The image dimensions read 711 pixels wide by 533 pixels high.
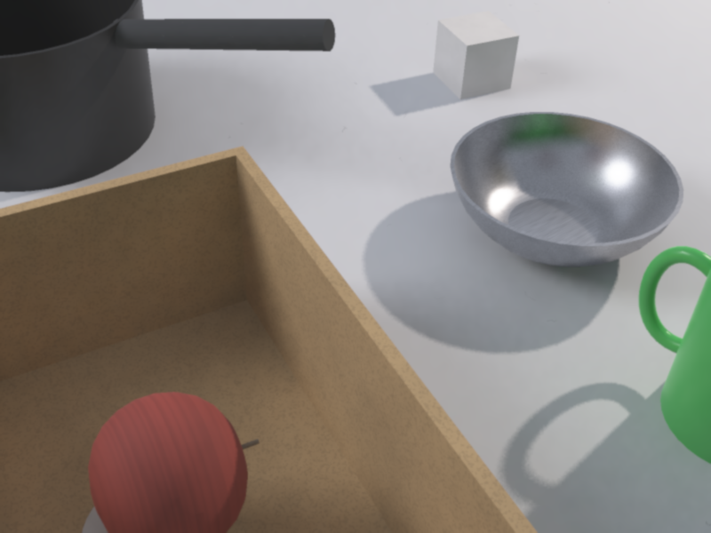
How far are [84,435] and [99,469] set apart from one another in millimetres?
119

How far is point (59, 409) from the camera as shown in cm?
50.8

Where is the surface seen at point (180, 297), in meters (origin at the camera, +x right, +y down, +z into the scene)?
(-0.112, 0.020, 0.552)

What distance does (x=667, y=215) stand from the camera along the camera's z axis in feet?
1.97

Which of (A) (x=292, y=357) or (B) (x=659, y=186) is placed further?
(B) (x=659, y=186)

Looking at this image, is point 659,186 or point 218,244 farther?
point 659,186

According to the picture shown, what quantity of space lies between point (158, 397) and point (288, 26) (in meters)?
0.30

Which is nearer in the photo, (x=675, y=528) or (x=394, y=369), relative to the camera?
(x=394, y=369)

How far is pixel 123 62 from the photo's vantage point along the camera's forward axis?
0.66 m

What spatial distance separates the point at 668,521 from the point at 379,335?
202 millimetres

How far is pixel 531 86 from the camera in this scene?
32.10 inches

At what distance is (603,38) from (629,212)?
319 millimetres

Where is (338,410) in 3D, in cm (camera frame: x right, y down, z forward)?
(-1.0, 7.9, 47.5)

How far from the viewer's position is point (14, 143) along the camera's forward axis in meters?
0.64

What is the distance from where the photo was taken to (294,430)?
502 millimetres

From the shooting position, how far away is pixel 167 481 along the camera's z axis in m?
0.37

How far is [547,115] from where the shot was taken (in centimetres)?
67.9
